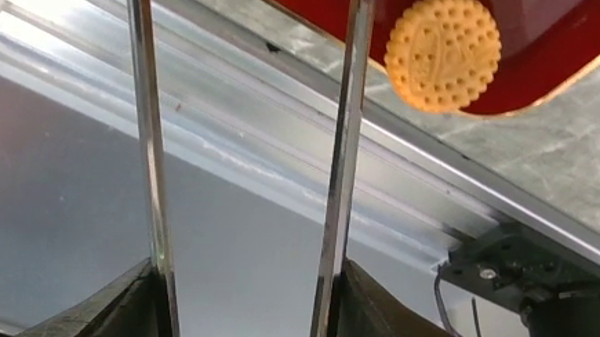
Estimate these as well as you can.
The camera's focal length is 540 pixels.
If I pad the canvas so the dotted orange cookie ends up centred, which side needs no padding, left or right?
Left.

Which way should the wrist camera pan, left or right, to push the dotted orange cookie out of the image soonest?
Left.

